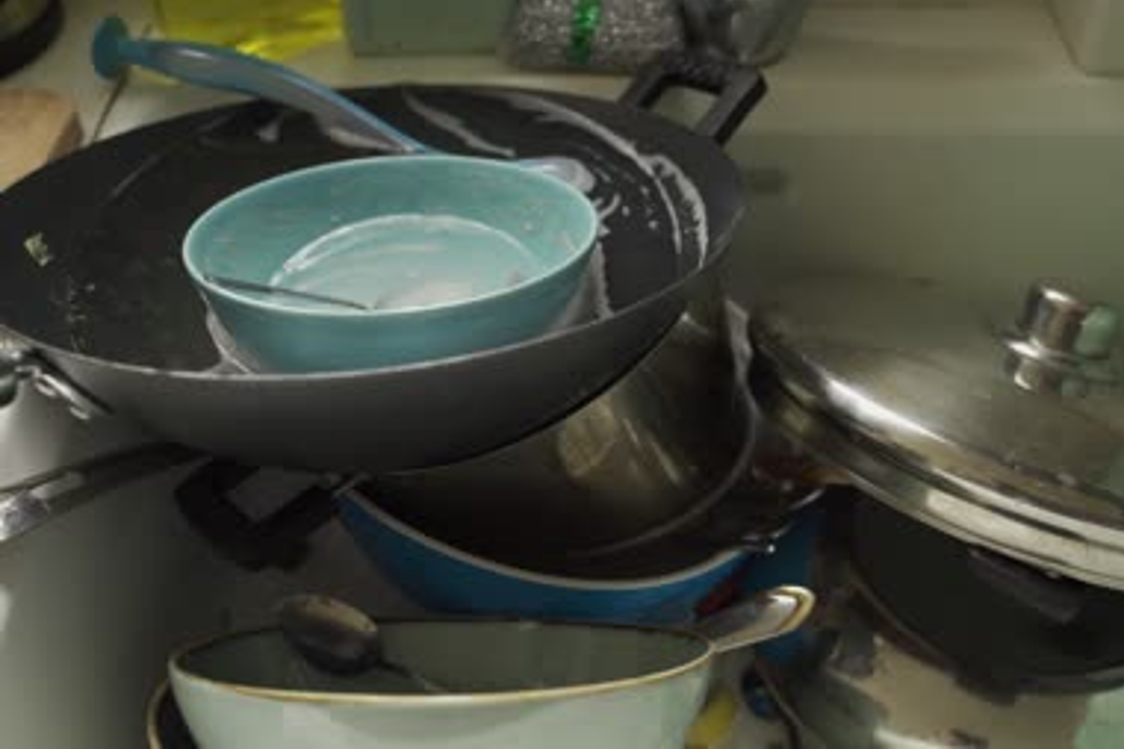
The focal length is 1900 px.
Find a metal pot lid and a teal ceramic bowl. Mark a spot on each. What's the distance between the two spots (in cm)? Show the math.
Metal pot lid: at (1039, 437), depth ≈ 67.5 cm
Teal ceramic bowl: at (390, 260), depth ≈ 70.3 cm
Difference across the image ≈ 24.3 cm
Depth difference = 70.3 - 67.5 = 2.8 cm
Total distance = sqrt(difference across the image^2 + depth difference^2) = sqrt(24.3^2 + 2.8^2) = 24.5 cm
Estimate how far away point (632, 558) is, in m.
0.71
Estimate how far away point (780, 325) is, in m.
0.73
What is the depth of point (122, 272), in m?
0.70
